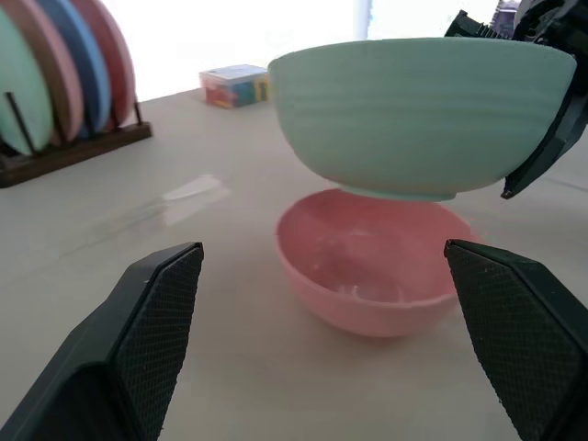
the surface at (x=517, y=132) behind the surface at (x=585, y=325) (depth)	9.6 centimeters.
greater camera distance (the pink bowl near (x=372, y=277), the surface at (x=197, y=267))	The pink bowl near (x=372, y=277).
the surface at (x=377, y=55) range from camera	14.6 centimeters.
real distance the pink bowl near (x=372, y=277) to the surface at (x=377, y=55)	17.1 centimeters.
